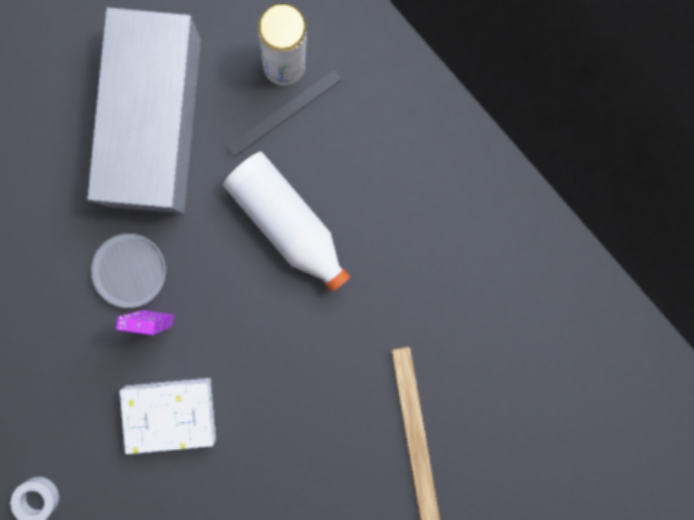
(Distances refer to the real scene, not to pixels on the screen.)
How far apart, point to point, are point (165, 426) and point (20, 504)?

21.2 cm

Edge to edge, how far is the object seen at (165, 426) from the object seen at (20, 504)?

11.0 cm

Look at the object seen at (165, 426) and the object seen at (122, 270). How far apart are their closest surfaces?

10.0 cm

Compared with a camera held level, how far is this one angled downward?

85 deg

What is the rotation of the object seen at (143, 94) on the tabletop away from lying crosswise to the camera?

85 deg

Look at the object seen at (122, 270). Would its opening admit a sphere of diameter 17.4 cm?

no

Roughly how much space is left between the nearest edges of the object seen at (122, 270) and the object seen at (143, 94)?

3.3 cm

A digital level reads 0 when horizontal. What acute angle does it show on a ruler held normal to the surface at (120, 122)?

90 deg

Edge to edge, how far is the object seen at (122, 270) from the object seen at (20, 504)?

24.1 cm

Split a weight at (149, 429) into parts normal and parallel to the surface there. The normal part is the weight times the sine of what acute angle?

90 deg

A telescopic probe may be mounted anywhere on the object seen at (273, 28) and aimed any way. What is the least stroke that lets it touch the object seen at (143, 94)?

8.4 cm

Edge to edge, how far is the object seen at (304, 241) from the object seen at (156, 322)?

15.6 cm

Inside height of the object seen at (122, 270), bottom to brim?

1.1 cm

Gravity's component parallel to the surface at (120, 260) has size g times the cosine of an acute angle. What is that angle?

90 deg

